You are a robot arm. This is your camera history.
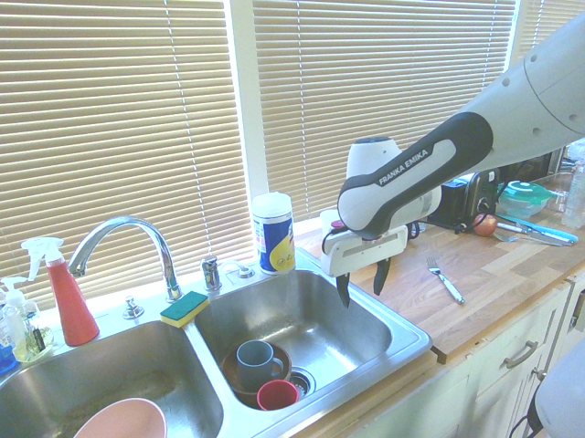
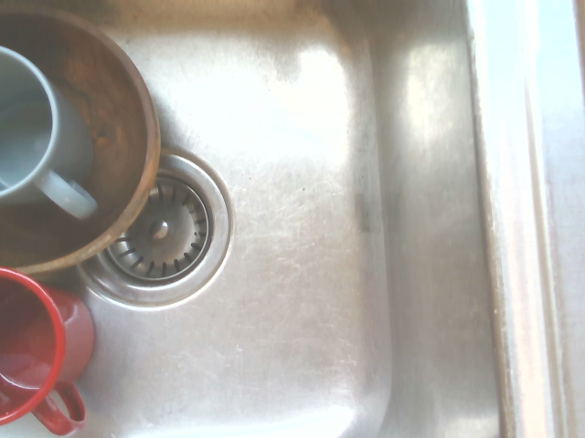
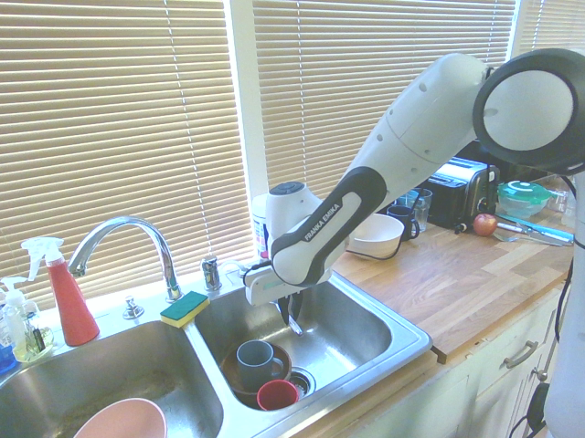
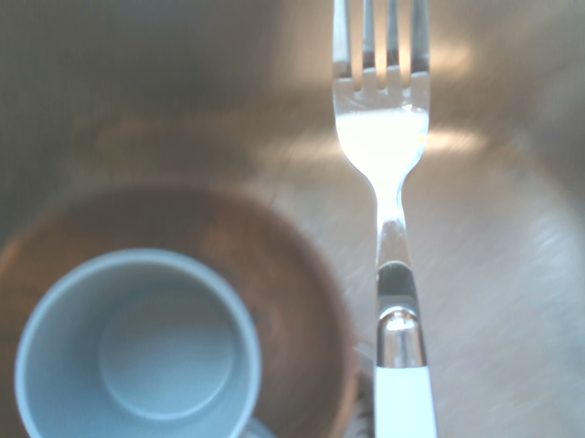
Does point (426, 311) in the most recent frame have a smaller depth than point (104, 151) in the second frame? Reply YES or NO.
YES
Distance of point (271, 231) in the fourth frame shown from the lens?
28.3 cm
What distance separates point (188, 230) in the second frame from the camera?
39.9 cm
